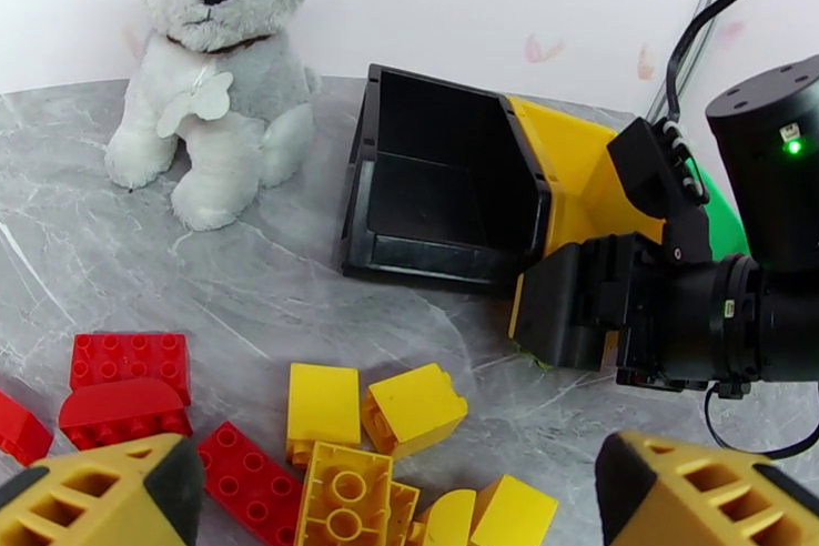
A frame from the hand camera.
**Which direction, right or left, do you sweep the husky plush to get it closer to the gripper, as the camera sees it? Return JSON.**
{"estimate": "right"}

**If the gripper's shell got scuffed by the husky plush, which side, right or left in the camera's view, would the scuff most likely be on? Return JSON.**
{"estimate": "left"}

